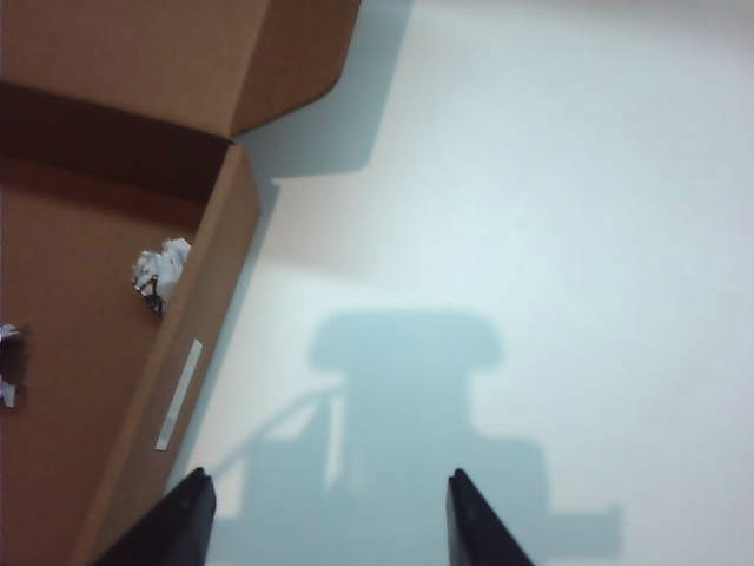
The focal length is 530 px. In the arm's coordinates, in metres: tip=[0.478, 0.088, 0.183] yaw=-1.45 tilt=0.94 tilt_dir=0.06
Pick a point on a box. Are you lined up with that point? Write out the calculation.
Box: pixel (83, 177)
Going straight down, the gripper lands at: (333, 496)
Error right in the image: about -0.133 m
Error up in the image: about 0.144 m
Image right, in the arm's axes = (cos(yaw), sin(yaw)) = (cos(-1.45), sin(-1.45)) = (0.121, -0.993)
Image up, in the arm's axes = (-sin(yaw), cos(yaw)) = (0.993, 0.121)
Move = error right * image right + error up * image up = -0.133 * (0.121, -0.993) + 0.144 * (0.993, 0.121) = (0.127, 0.149) m
Goal = tip + move = (0.478, 0.088) + (0.127, 0.149) = (0.605, 0.237) m
Distance to move = sqrt(0.127^2 + 0.149^2) = 0.196 m
Lined up (within 0.02 m)? 0.196 >= 0.02, so no
